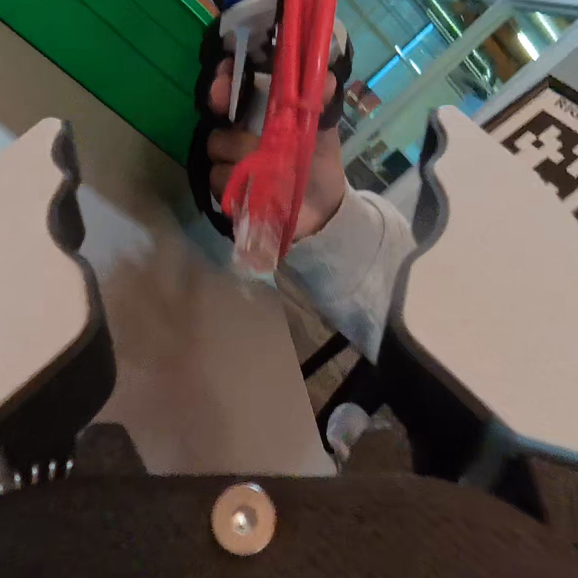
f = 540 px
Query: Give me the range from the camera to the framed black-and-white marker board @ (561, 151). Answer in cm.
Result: about 96.1 centimeters
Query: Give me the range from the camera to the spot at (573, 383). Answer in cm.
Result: about 7.4 centimeters
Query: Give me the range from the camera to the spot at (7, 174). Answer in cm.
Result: about 9.6 centimeters
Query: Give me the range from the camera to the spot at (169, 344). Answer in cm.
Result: about 25.4 centimeters
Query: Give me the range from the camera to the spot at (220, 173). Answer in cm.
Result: about 31.2 centimeters
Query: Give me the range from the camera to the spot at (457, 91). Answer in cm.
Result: about 453.4 centimeters
